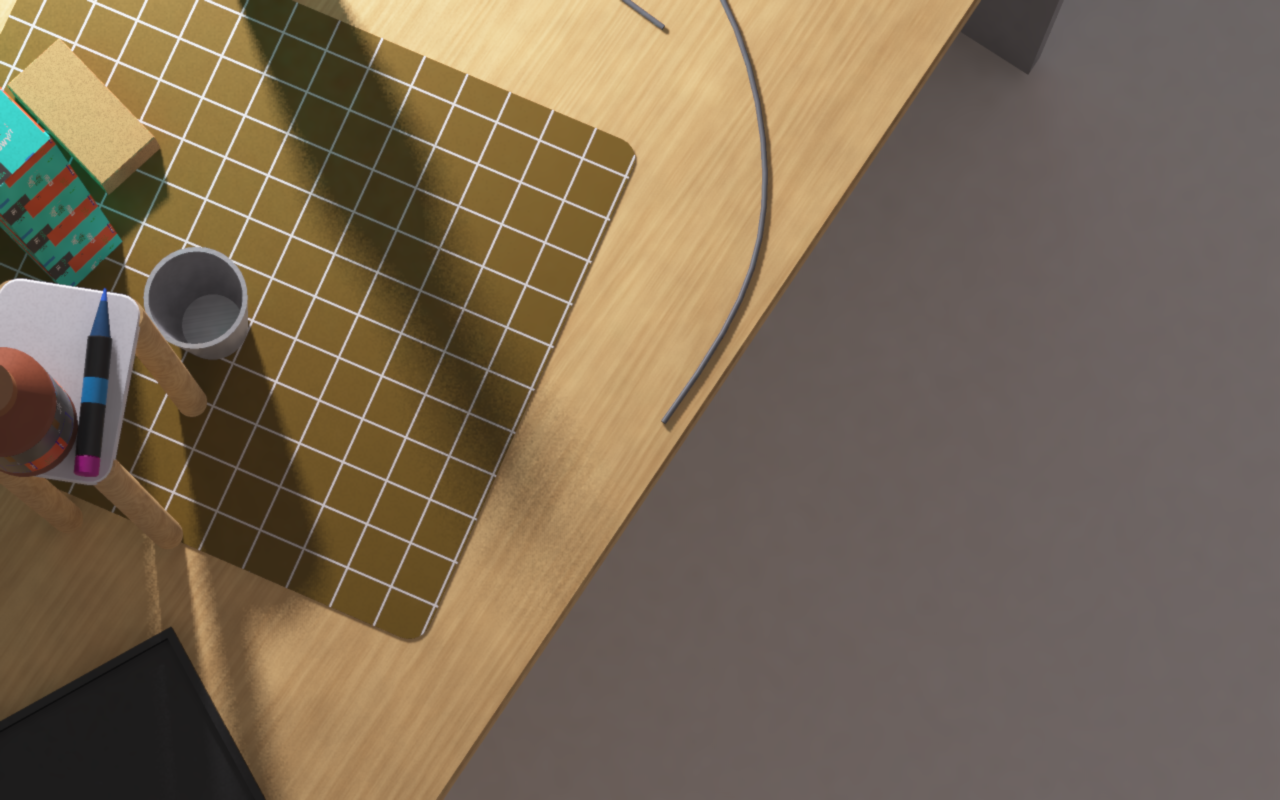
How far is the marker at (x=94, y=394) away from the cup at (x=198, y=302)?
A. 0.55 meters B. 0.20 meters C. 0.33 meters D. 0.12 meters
C
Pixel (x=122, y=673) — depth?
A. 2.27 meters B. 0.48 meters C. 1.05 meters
A
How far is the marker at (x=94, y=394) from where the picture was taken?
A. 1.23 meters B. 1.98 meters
B
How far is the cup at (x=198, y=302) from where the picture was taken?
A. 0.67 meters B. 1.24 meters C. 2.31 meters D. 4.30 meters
C
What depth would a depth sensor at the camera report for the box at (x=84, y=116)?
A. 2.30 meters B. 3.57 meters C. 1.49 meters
A
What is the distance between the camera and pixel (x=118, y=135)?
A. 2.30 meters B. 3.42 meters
A
